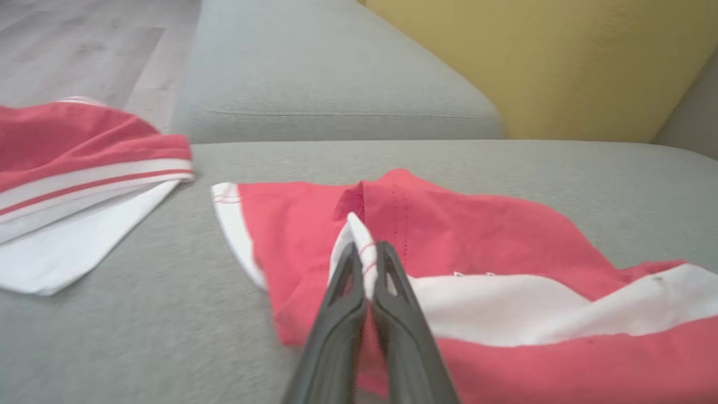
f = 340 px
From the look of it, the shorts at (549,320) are 0.138 meters from the camera.
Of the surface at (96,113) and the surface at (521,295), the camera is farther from the surface at (96,113).
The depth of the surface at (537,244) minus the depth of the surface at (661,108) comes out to -0.424 meters.
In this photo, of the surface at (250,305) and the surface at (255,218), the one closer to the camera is the surface at (250,305).
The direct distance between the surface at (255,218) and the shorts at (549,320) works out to 0.176 meters.
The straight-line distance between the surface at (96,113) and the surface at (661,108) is 0.851 meters.
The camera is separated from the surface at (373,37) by 0.781 meters.
